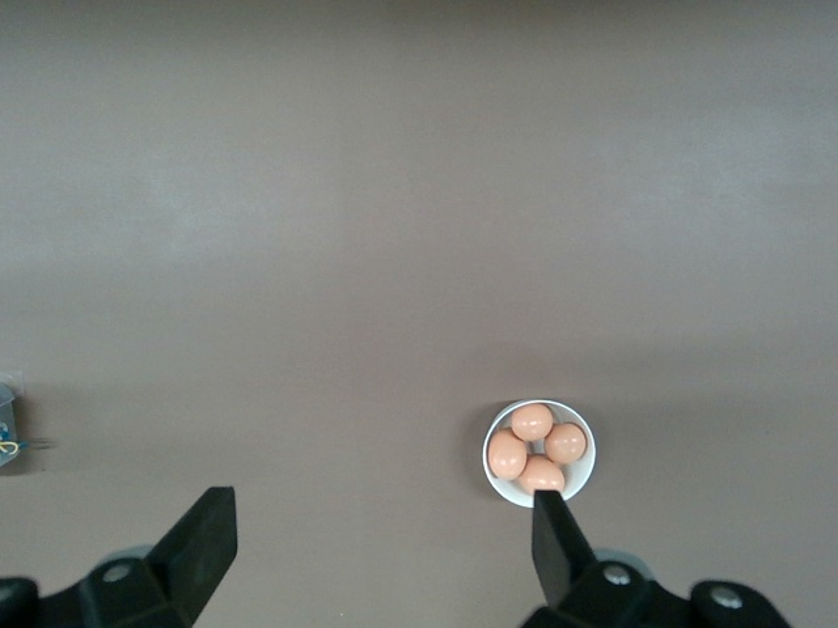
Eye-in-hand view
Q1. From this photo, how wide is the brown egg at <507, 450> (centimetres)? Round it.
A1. 4 centimetres

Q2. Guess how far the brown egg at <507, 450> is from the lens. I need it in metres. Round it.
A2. 0.53 metres

